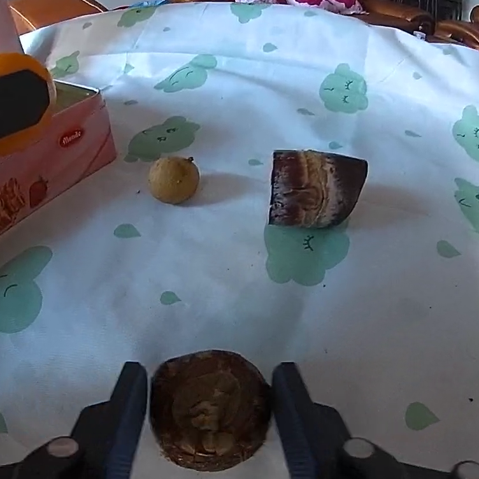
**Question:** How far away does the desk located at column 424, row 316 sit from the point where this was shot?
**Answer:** That's 14.8 cm.

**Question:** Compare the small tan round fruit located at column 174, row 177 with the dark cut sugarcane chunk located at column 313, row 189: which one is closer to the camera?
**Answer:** The dark cut sugarcane chunk is nearer the lens.

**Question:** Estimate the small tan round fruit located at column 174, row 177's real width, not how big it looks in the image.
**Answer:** I'd put it at 2.8 cm.

